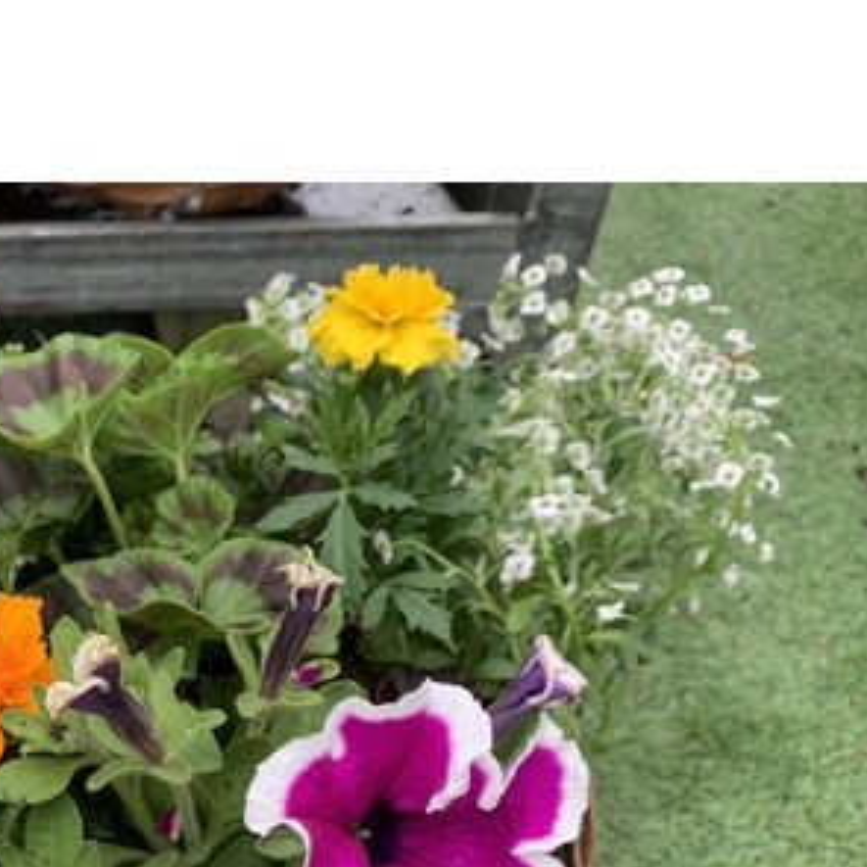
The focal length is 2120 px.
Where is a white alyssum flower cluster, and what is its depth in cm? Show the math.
Location: (624, 430)
Opposite edges: (583, 271), (659, 609)
Span in the image = sqrt((659 - 583)**2 + (609 - 271)**2) = 346 px
Real span ~ 10.9 cm
Distance = focal length * real span / span in the image = 2120 * 10.9 / 346 = 66.8 cm
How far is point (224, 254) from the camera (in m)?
0.817
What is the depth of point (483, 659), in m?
0.658
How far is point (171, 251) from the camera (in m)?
0.814
